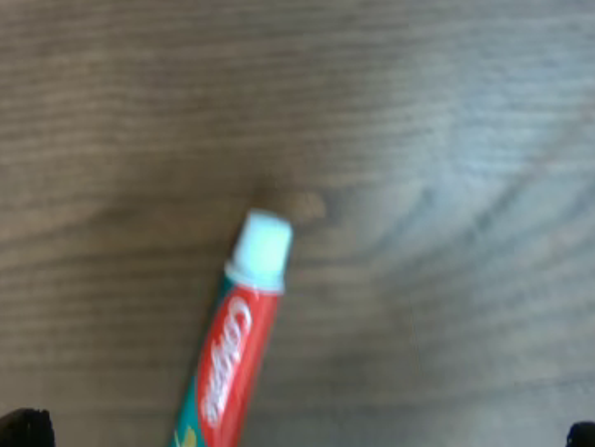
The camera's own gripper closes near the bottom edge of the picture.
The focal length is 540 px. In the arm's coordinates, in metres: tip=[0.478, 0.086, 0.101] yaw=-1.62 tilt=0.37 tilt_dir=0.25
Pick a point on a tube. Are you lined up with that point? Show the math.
Tube: at (216, 386)
Where the gripper would land: (335, 311)
Error right in the image ≈ -0.042 m
Error up in the image ≈ -0.025 m
Image right, in the arm's axes = (cos(yaw), sin(yaw)) = (cos(-1.62), sin(-1.62)) = (-0.049, -0.999)
Image up, in the arm's axes = (-sin(yaw), cos(yaw)) = (0.999, -0.049)
Move = error right × image right + error up × image up = -0.042 × (-0.049, -0.999) + (-0.025) × (0.999, -0.049) = (-0.023, 0.043) m
Target = tip + move = (0.478, 0.086) + (-0.023, 0.043) = (0.455, 0.129) m
Length of the move = √((-0.023)² + 0.043²) = 0.049 m
Lined up (within 0.02 m)? 0.049 ≥ 0.02, so no
